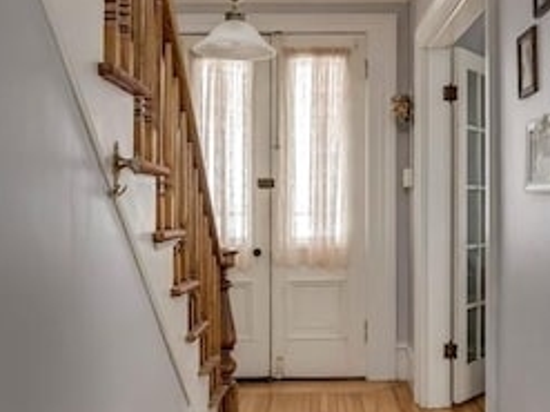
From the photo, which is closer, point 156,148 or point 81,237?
point 81,237

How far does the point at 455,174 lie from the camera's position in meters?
4.12

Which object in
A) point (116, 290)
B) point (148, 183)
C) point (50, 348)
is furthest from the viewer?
point (148, 183)

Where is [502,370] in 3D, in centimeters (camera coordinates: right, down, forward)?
(75, 55, 222)

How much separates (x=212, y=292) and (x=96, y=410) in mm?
1531

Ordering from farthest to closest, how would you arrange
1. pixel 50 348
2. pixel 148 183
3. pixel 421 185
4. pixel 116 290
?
pixel 421 185
pixel 148 183
pixel 116 290
pixel 50 348

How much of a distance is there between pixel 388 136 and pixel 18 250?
367cm

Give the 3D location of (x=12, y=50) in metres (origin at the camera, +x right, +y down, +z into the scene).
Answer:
(-0.41, -0.25, 1.07)

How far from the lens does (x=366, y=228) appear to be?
4.56 meters

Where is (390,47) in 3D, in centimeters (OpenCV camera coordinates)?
(77, -106, 454)

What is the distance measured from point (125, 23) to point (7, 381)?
95cm

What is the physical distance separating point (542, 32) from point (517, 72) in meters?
0.23

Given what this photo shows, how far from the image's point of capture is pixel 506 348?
2.18 m

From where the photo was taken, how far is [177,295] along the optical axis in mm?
2213

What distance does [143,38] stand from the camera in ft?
6.38

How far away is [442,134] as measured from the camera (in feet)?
13.4

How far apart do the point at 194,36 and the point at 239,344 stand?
2.11 m

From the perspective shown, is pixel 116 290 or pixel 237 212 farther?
pixel 237 212

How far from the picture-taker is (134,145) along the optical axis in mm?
1801

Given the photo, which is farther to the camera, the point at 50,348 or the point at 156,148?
the point at 156,148

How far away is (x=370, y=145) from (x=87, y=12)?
3286 mm

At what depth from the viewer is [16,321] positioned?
108 cm

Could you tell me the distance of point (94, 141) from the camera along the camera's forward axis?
1454 mm
